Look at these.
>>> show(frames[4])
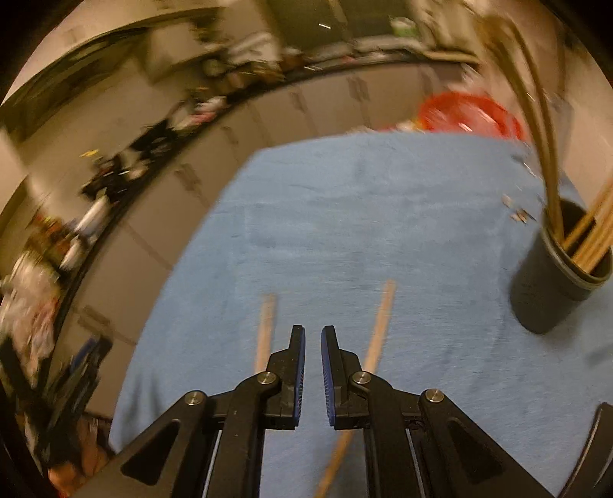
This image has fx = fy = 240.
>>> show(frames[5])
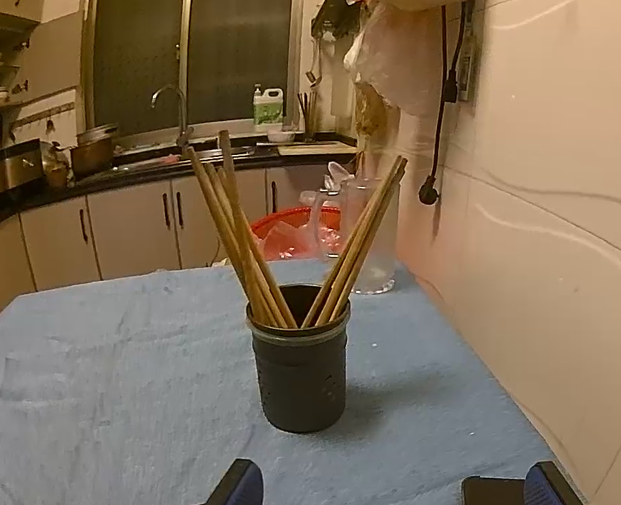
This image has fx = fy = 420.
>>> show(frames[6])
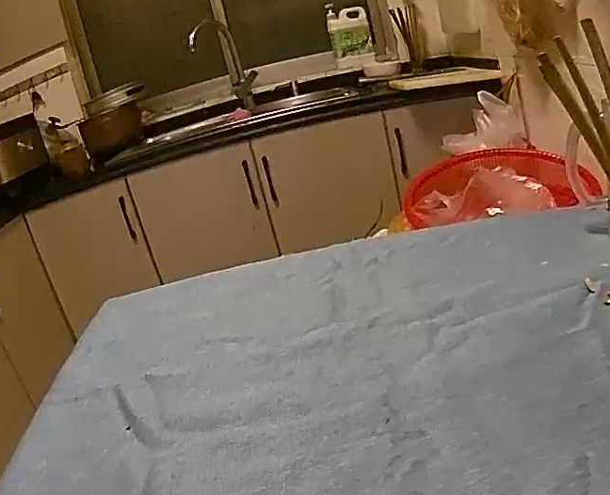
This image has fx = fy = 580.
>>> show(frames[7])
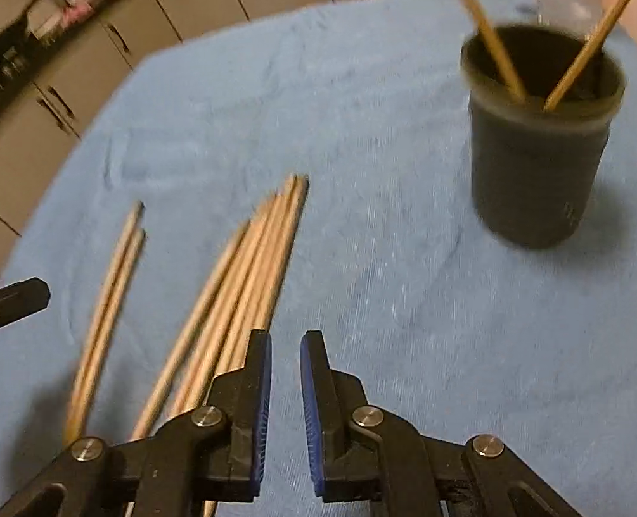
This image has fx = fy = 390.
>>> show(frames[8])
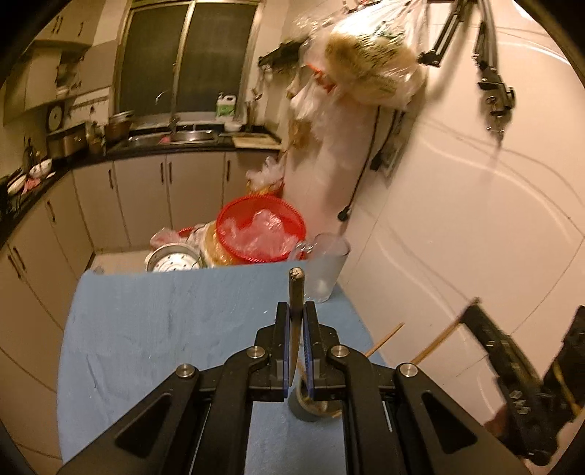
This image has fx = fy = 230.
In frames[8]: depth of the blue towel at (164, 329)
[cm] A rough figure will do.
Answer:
approximately 38 centimeters
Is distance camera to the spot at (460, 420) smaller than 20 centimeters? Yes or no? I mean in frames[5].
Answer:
no
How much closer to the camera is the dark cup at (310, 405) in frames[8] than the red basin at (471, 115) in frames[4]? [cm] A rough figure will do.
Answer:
17 centimeters
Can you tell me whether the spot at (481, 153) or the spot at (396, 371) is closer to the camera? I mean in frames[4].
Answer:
the spot at (396, 371)
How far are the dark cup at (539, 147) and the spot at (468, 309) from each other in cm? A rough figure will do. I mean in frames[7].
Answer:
approximately 9 centimeters
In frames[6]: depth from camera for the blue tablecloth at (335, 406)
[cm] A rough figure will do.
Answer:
approximately 39 centimeters
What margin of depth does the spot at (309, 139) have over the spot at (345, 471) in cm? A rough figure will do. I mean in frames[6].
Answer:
approximately 126 centimeters
